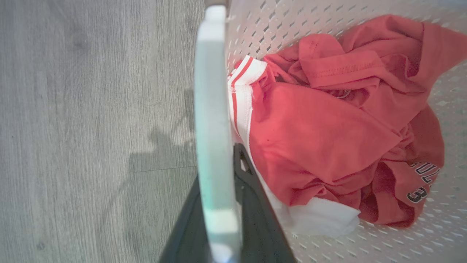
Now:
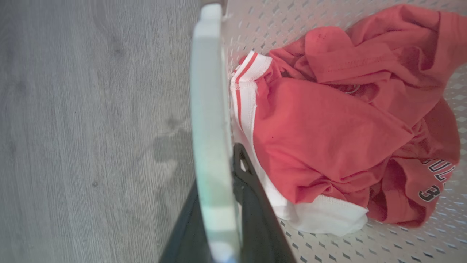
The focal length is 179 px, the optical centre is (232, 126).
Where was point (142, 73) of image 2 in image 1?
[114, 78]
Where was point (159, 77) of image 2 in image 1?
[139, 85]
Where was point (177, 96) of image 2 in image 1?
[167, 114]
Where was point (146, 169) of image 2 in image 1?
[117, 227]
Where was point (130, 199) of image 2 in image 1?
out of view
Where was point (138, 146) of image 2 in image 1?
[105, 191]
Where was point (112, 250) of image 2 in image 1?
out of view
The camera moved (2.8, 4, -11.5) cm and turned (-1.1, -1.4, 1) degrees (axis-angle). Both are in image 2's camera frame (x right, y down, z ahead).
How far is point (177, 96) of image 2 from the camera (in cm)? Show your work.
Same point in image 1: (167, 114)
Lens distortion: small
Without the rotation = (167, 114) rotated by (1.1, 1.4, -1) degrees = (172, 112)
Disparity in y = 112 − 96 = 16 px
Pixels from centre = 112 − 126 = -14 px
Depth = (focal length × move down − pixels from centre × move ahead) / disparity = (179 × 4 − (-14) × (-11.5)) / 16 = (716 − 161) / 16 = 555 / 16 = 34.7 cm
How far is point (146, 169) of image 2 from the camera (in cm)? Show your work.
Same point in image 1: (117, 227)
Lens distortion: small
Without the rotation = (117, 227) rotated by (1.1, 1.4, -1) degrees = (126, 223)
Disparity in y = 223 − 169 = 54 px
Pixels from centre = 223 − 126 = 97 px
Depth = (focal length × move down − pixels from centre × move ahead) / disparity = (179 × 4 − 97 × (-11.5)) / 54 = (716 − (-1115.5)) / 54 = 1831.5 / 54 = 33.9 cm
